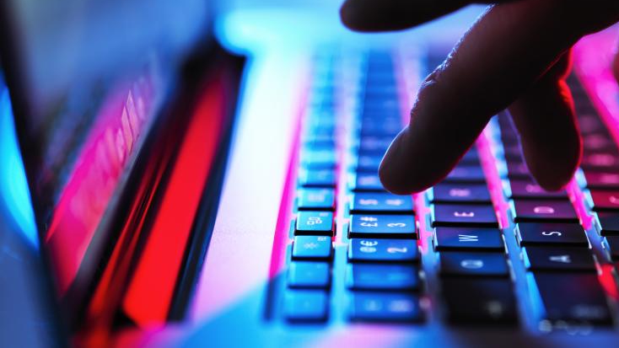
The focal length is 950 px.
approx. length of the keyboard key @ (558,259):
1.5 cm
